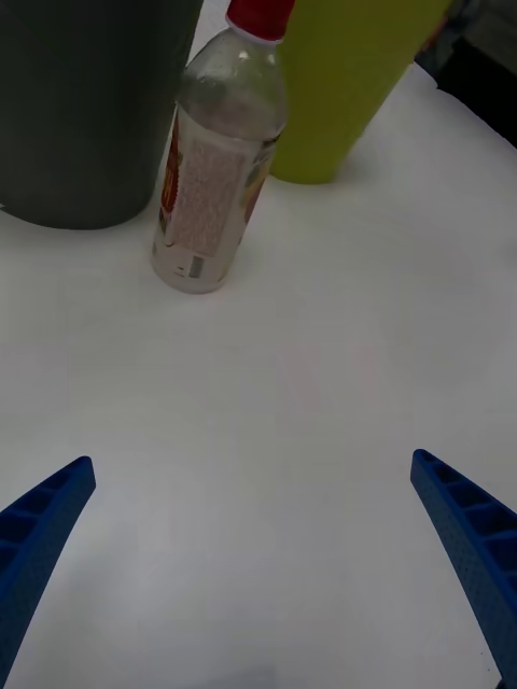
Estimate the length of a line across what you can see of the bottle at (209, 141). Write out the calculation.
Real span: about 6.4 cm
Opposite edges: (173, 135), (273, 152)
Span in pixels = sqrt((273 - 173)^2 + (152 - 135)^2) = 101 px
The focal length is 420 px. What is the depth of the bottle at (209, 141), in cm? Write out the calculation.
Depth = focal length * real span / span in pixels = 420 * 6.4 / 101 = 26.6 cm
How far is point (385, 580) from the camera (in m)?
0.265
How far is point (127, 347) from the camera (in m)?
0.306
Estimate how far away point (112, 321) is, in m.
0.315
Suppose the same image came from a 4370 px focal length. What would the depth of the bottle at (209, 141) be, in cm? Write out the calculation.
Depth = focal length * real span / span in pixels = 4370 * 6.4 / 101 = 276.9 cm
